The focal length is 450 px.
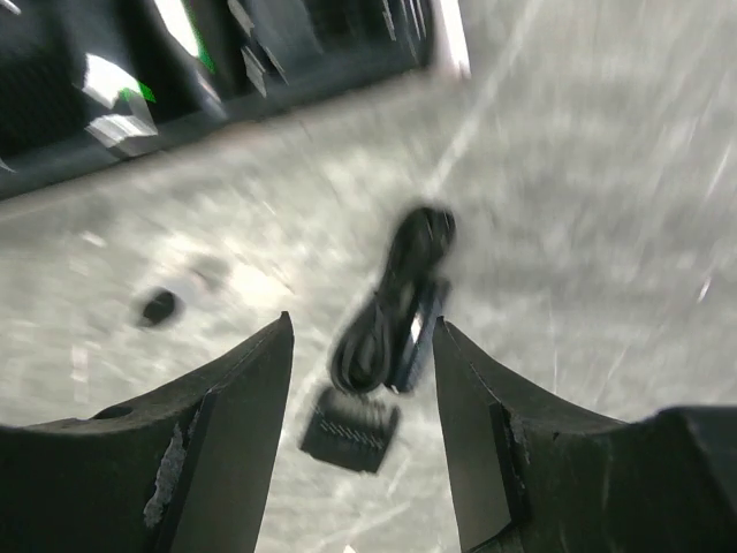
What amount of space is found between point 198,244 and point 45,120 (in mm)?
86

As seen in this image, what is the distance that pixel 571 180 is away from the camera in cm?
22.8

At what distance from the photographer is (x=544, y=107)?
0.721ft

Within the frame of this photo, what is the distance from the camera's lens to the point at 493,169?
0.23 meters

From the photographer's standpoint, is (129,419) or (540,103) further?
(540,103)

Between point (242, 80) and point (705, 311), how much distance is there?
0.26 metres

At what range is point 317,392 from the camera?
0.854 ft

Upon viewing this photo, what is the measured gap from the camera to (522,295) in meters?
0.24

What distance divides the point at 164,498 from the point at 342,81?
146 mm

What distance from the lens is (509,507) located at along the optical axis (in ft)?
0.21

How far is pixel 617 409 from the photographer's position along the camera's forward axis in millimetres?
260

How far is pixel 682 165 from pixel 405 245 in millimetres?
146

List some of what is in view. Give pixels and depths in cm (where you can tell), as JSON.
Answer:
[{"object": "glossy looped cord", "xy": [392, 304]}, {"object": "marbled table", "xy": [576, 173], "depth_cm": 22.7}, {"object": "ribbed comb attachment", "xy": [348, 430], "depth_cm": 25.8}]

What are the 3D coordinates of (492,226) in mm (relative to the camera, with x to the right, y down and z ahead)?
(60, -25, 235)

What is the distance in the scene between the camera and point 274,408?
0.407 feet

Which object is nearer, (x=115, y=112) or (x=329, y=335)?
(x=115, y=112)

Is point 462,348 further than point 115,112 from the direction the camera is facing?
No

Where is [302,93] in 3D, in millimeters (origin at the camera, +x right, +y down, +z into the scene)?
(-28, -67, 168)
